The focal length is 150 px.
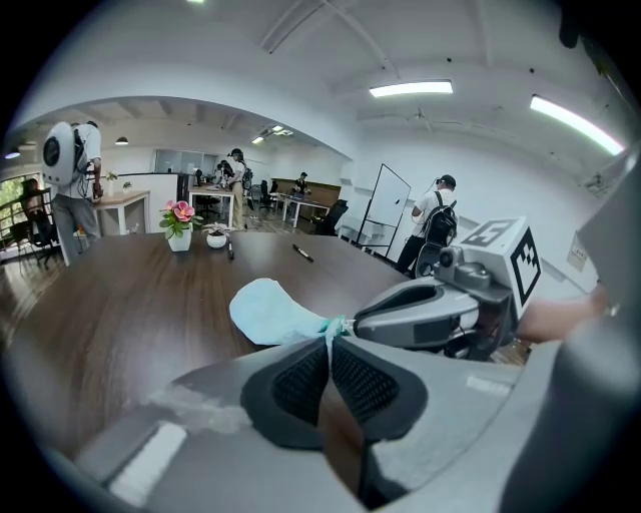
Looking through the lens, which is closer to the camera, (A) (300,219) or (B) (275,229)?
(B) (275,229)

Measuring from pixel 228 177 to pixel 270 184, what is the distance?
3051 millimetres

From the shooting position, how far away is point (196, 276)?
286 mm

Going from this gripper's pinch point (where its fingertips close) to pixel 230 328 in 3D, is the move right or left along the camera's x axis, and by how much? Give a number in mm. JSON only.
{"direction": "left", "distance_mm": 159}

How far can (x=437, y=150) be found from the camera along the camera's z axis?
2009mm

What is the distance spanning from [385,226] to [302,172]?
299.1cm

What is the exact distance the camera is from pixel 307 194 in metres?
4.218

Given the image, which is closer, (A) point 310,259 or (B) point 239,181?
(A) point 310,259

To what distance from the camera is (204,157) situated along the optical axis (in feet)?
10.855

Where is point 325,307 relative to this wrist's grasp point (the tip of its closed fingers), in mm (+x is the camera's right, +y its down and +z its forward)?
(-7, 47, 213)

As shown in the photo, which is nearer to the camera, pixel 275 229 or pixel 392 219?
pixel 392 219

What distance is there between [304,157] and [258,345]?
5316 millimetres

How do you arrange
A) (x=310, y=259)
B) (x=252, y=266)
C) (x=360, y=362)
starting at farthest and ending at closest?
1. (x=310, y=259)
2. (x=252, y=266)
3. (x=360, y=362)

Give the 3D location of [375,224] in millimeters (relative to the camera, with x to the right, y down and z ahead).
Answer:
(978, -709, 2801)

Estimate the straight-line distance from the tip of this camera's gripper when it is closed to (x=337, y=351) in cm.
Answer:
1.6

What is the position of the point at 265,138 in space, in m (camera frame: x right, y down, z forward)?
(-1.996, -4.181, 4.110)

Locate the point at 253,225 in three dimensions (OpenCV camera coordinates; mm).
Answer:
(-1579, -794, 3142)

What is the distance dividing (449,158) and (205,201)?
5100 mm

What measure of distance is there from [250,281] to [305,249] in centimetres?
30.1

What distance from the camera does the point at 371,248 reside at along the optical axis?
328.5 centimetres

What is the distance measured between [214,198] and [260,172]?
234.7 centimetres

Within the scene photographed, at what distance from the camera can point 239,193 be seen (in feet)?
7.773

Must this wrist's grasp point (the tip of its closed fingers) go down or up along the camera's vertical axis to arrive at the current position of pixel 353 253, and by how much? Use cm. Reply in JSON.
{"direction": "up", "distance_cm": 8.9}

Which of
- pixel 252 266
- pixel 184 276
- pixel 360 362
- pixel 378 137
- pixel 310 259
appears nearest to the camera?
pixel 360 362

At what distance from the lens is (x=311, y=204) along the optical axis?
12.327 feet

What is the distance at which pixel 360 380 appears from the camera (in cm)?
7.4

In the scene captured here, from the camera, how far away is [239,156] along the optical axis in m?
2.161
